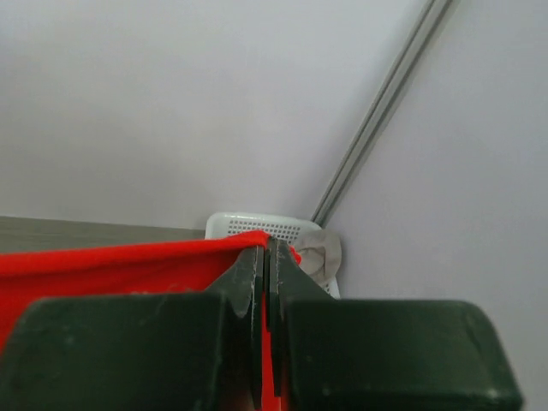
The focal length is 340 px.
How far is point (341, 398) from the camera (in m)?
0.029
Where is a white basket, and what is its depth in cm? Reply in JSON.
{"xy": [223, 224], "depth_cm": 74.5}
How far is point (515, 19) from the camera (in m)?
0.389
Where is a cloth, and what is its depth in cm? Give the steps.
Position in the image: (318, 247)
Opposite edges: (313, 231), (328, 283)
Apparent size = sqrt((328 - 313)**2 + (283 - 231)**2) = 54 px
True size ~ 11.1 cm
Depth = focal length * true size / apparent size = 340 * 11.1 / 54 = 69.9 cm
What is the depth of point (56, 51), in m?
0.486
